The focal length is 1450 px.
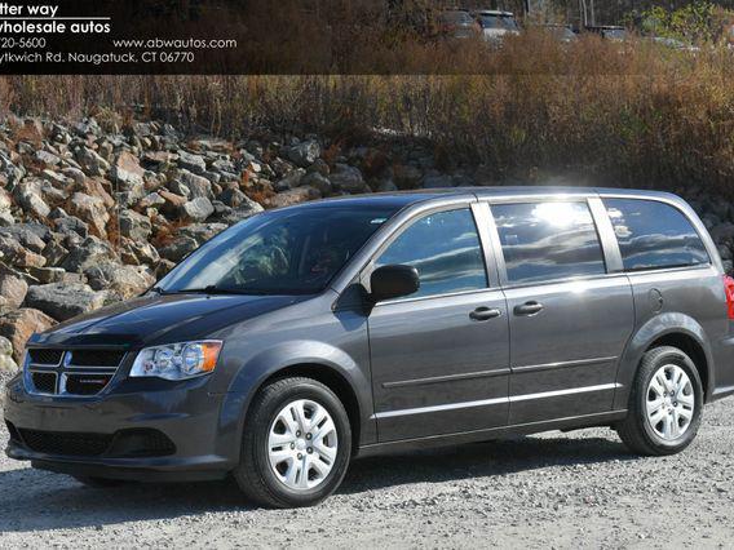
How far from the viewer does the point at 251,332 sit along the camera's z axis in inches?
292

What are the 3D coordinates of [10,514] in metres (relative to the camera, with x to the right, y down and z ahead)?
(-1.86, 1.25, 7.59)

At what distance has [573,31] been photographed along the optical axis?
28345 millimetres

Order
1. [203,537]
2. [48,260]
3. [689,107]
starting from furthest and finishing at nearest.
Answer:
[689,107] → [48,260] → [203,537]

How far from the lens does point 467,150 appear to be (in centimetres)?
2357

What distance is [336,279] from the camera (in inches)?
310

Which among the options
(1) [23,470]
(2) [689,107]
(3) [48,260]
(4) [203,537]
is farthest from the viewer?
(2) [689,107]

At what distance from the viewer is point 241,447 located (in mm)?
7334

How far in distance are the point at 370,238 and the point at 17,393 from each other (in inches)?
82.7

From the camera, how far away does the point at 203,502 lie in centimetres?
775

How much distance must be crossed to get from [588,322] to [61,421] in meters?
3.21

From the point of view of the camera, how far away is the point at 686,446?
30.7 ft

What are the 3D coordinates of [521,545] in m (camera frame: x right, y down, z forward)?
(0.70, 1.22, 6.53)

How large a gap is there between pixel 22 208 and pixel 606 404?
11.6 m

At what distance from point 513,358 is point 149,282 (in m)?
9.90

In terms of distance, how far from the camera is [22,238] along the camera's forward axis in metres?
17.8

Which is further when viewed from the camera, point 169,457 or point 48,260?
point 48,260

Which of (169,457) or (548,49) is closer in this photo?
(169,457)

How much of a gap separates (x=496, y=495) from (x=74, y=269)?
10604 mm

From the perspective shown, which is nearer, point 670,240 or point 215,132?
point 670,240

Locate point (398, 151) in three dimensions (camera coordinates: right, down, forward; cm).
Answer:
(51, -199, 2340)

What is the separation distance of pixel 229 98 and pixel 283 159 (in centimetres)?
165

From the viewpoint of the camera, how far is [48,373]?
302 inches
